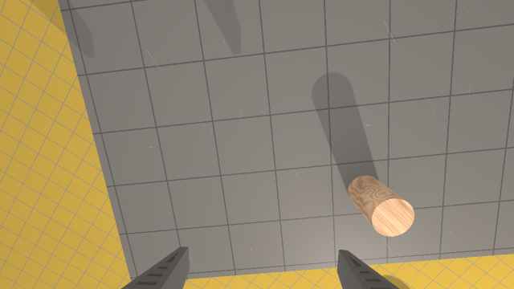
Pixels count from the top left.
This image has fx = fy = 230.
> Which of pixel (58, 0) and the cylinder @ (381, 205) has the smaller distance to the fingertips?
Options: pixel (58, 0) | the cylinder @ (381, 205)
the cylinder @ (381, 205)
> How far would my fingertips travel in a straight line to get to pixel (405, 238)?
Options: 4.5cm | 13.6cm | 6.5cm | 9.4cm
13.6cm
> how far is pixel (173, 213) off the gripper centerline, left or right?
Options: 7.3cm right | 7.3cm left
7.3cm left
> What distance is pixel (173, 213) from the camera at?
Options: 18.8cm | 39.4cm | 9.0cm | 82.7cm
18.8cm
